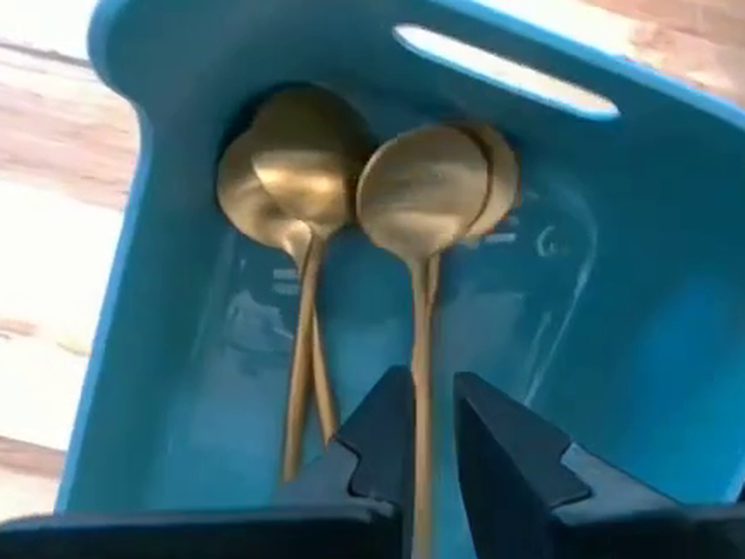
Operator: how far do the fingers have to go forward to get to the blue bin at (128,332)
Answer in a sentence.
Robot: Along the tool axis, the blue bin at (128,332) sits beyond the tool tip by 3.5 centimetres.
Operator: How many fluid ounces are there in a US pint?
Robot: 16 fluid ounces
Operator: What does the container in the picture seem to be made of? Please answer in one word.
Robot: Plastic
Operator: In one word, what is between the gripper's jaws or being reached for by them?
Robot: Spoon
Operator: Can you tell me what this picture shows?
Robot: A dark gripper reaches into a blue-teal bin holding several gold-colored spoons, with a light wood-look surface visible around it.
